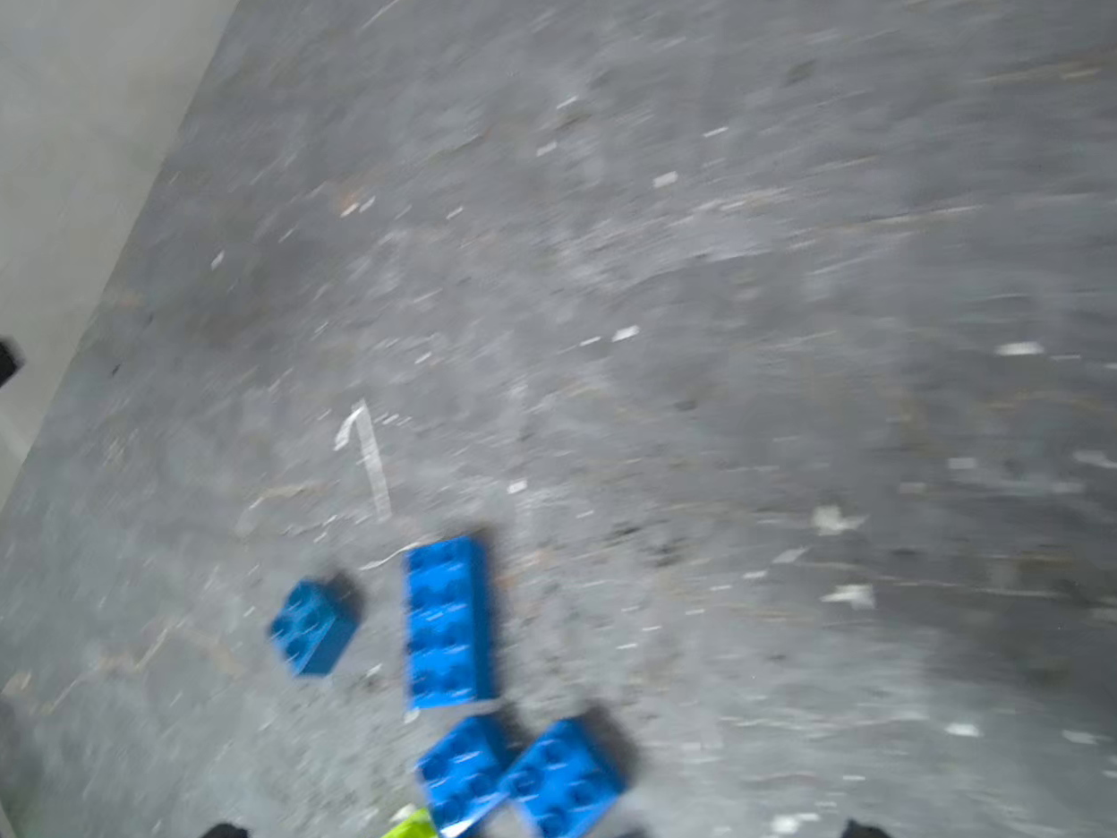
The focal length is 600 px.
Compute the depth of the small square blue brick at 564,785 in camera coordinates. Measure in centimeters. 21 cm
will need to grip the dark blue brick at 313,628, how wide is it
Measure in centimeters. 4 cm
How wide must the gripper open to fit around the small square blue brick at 564,785 in centimeters? 3 cm
How far is the small square blue brick at 564,785 away from the dark blue brick at 313,628 in centimeters? 14 cm
